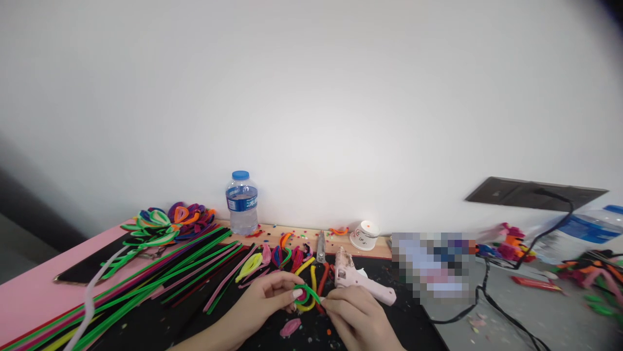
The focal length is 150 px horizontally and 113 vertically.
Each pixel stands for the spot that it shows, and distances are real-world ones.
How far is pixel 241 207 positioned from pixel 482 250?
2.045ft

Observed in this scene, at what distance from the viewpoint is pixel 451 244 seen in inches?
15.28

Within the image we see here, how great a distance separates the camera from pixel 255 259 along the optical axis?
331 mm

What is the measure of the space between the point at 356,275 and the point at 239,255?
9.90 inches

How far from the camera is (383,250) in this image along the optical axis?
40.6cm

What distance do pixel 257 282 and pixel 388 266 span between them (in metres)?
0.29

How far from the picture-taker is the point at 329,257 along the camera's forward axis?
14.40 inches

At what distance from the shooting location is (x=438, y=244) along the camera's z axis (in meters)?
0.41

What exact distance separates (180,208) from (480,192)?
721 millimetres

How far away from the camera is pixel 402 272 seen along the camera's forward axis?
0.39 meters

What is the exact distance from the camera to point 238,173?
302 mm

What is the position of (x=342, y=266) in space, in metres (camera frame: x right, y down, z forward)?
(0.063, 0.249, 0.318)

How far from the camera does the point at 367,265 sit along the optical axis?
35.4 centimetres

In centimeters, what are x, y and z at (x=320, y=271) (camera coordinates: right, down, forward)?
(2.0, 27.2, 32.8)

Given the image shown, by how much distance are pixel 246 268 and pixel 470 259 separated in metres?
0.49

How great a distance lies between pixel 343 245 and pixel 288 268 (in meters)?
0.16

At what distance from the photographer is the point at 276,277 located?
257 mm

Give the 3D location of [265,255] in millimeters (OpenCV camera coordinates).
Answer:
(-101, 234, 341)
